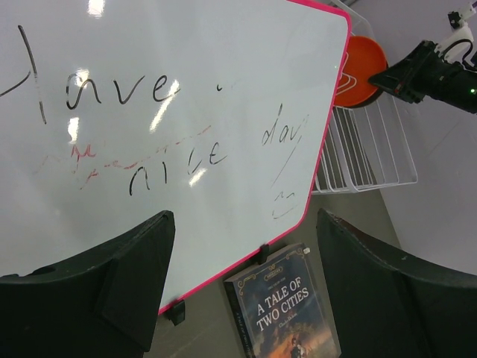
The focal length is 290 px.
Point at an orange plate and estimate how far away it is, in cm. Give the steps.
Position in the image: (367, 59)
Endpoints: (355, 106), (371, 38)
Span in pixels = sqrt((371 - 355)^2 + (106 - 38)^2) = 70 px
Real span ≈ 14.1 cm
Distance = focal length * real span / span in pixels = 290 * 14.1 / 70 = 58.4 cm
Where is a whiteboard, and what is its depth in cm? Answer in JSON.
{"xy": [144, 107], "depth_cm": 19.7}
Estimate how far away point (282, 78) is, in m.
0.291
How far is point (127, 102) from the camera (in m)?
0.186
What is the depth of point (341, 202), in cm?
60.6
